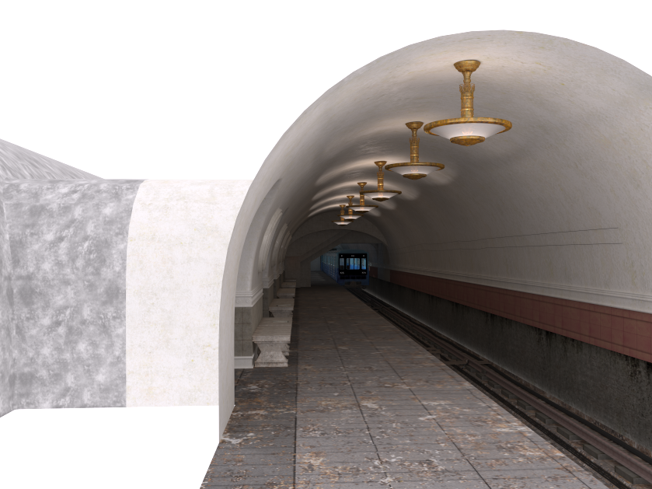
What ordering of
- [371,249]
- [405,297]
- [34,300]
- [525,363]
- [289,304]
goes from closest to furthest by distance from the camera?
[34,300]
[525,363]
[289,304]
[405,297]
[371,249]

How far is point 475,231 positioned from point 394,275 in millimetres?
17325

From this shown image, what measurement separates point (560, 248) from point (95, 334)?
818 centimetres

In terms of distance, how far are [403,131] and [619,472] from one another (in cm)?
663

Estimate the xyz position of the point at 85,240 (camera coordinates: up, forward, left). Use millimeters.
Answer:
(46, 8334, 2887)

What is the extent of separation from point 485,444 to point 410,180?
42.5ft

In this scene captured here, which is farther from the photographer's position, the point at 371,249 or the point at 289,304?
the point at 371,249

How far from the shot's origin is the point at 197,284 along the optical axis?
8.28m

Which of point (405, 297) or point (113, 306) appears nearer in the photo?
point (113, 306)

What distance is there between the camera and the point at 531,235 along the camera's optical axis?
13739mm

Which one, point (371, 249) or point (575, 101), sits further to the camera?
point (371, 249)

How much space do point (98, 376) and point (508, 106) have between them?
21.2ft

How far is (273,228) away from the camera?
1218cm

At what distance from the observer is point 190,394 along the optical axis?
8.26 m

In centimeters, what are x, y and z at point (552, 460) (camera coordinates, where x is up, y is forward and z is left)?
(-188, 594, -198)

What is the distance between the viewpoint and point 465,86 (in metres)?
7.94

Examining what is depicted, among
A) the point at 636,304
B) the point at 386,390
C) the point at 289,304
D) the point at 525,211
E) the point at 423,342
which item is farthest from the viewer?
the point at 423,342

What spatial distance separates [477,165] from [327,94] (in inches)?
291

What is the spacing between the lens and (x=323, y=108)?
24.7ft

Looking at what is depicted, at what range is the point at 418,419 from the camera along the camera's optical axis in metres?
7.48

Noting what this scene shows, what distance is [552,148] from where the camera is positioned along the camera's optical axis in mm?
10240

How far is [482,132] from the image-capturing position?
25.3ft

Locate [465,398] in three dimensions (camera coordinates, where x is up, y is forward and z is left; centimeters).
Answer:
(-192, 854, -174)
